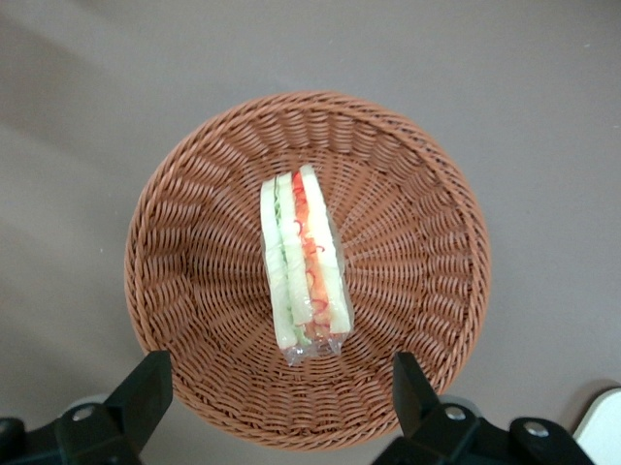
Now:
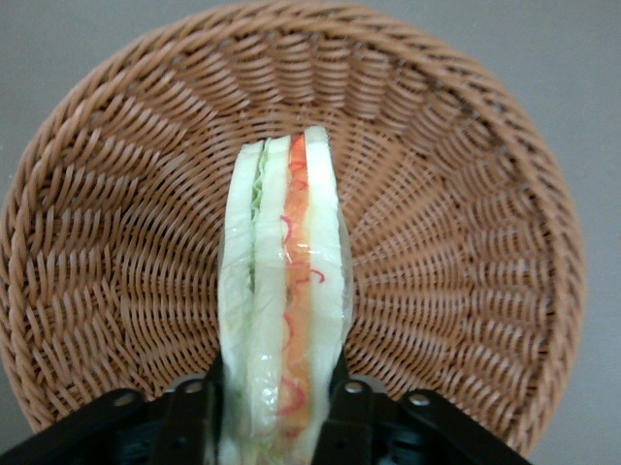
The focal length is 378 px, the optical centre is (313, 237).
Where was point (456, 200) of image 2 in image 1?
[409, 199]
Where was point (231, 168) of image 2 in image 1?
[259, 194]
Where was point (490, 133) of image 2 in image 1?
[417, 156]
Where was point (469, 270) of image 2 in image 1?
[423, 245]
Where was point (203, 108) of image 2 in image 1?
[239, 157]
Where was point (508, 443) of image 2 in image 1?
[454, 351]
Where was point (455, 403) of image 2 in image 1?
[424, 335]
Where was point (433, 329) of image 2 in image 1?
[403, 286]
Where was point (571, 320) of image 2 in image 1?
[483, 266]
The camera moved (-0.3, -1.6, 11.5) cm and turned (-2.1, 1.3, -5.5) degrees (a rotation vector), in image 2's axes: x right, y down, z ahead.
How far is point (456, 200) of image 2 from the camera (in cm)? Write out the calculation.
In image 1: (409, 199)
Lens distortion: small
Without the rotation = (409, 199) rotated by (2.1, -1.3, 5.5) degrees = (404, 194)
Shift in x = 404 - 456 = -52 px
Pixels from centre = 404 - 313 = 91 px
Depth = (focal length * move right - pixels from centre * move ahead) / shift = (378 * (-0.3) - 91 * 11.5) / (-52) = (-113.4 - 1046.5) / (-52) = -1159.9 / (-52) = 22.3 cm
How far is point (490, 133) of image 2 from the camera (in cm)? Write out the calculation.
In image 1: (417, 156)
Lens distortion: small
Without the rotation = (417, 156) rotated by (2.1, -1.3, 5.5) degrees = (417, 152)
Shift in x = 417 - 490 = -73 px
Pixels from centre = 417 - 313 = 104 px
Depth = (focal length * move right - pixels from centre * move ahead) / shift = (378 * (-0.3) - 104 * 11.5) / (-73) = (-113.4 - 1196) / (-73) = -1309.4 / (-73) = 17.9 cm
